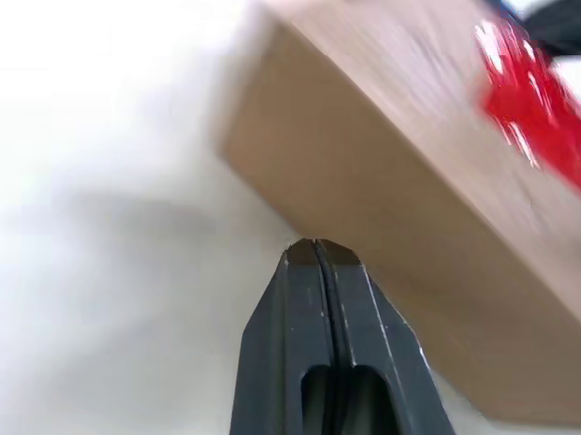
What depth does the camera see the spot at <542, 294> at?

8.5 centimetres.

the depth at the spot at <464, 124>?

Roughly 9.3 centimetres from the viewpoint.

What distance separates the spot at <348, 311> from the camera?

Close to 6.4 centimetres.

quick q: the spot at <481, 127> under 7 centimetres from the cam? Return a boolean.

False

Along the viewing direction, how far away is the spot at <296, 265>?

Estimated at 7.4 centimetres.

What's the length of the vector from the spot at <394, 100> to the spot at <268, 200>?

approx 6.5 centimetres

